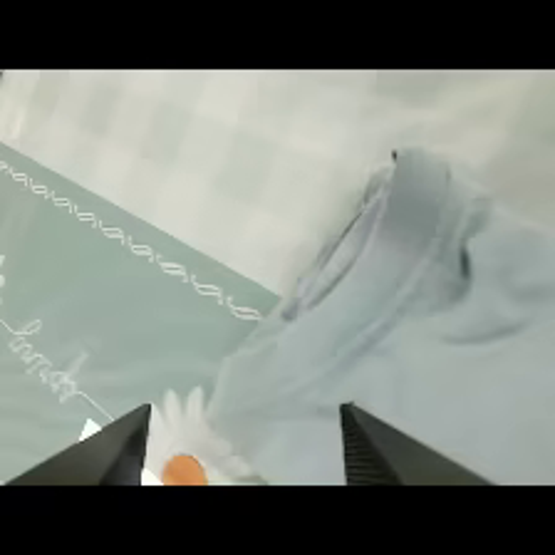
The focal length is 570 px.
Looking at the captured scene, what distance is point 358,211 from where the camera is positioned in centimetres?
30.2

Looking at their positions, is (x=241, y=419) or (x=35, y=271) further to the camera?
(x=35, y=271)

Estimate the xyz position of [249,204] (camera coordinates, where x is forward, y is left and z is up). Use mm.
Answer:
(348, -5, 64)

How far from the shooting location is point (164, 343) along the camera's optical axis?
38.1 cm

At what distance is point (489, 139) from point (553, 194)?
4.0cm

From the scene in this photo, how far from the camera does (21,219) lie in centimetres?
47.8

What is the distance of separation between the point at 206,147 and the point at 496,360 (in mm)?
222

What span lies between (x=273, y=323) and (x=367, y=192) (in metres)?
0.089

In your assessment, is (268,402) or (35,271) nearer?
(268,402)

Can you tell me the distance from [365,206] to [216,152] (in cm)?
11.7

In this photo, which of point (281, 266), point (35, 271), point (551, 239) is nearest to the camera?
point (551, 239)

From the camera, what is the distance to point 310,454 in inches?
12.09

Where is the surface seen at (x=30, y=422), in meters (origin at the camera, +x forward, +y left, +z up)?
(0.451, 0.166, -0.090)

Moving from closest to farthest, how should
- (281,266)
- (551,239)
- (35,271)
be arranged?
(551,239) < (281,266) < (35,271)

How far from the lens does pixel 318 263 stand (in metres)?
0.313

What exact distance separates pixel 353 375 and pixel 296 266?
0.230 ft

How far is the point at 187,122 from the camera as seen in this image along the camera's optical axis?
15.24 inches

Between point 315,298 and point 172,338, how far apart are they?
112 millimetres

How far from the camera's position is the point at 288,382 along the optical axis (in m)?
0.315

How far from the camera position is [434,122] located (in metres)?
0.283

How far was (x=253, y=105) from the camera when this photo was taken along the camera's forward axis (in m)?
0.353

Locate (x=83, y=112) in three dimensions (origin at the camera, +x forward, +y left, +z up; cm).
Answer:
(45.4, 12.6, 15.7)
